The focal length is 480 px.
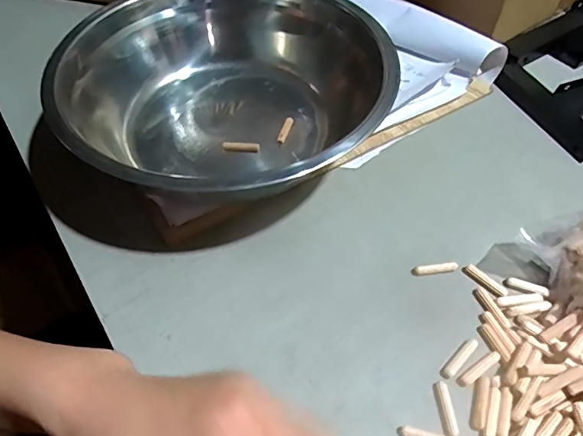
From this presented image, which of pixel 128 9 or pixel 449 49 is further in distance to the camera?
pixel 449 49

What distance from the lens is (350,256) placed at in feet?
1.085

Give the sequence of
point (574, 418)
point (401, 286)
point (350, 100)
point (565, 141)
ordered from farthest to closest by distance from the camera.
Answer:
point (565, 141), point (350, 100), point (401, 286), point (574, 418)

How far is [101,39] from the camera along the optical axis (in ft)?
1.244

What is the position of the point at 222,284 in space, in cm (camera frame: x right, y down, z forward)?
(-4.7, 4.5, 32.0)

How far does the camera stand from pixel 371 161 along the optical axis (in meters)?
0.390

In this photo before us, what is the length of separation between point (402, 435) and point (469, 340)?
73 mm

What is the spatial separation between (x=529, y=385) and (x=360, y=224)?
0.454 ft

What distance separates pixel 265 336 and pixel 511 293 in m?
0.162

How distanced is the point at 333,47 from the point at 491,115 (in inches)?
6.32

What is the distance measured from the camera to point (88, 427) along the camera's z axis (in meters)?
0.220

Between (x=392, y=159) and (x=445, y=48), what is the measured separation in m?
0.131

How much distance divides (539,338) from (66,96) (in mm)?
342

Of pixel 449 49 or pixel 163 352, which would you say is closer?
pixel 163 352

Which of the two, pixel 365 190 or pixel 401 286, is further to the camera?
pixel 365 190

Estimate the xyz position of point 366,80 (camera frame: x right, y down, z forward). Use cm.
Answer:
(5.4, -10.1, 34.8)

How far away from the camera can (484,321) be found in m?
0.309

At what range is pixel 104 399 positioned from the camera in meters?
0.230

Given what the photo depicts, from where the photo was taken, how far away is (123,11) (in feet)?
1.260

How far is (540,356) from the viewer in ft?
0.951

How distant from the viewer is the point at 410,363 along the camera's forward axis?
0.963 ft

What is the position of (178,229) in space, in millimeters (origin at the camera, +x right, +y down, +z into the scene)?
(-83, 8, 341)

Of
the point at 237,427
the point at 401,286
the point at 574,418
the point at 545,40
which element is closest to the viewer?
the point at 237,427
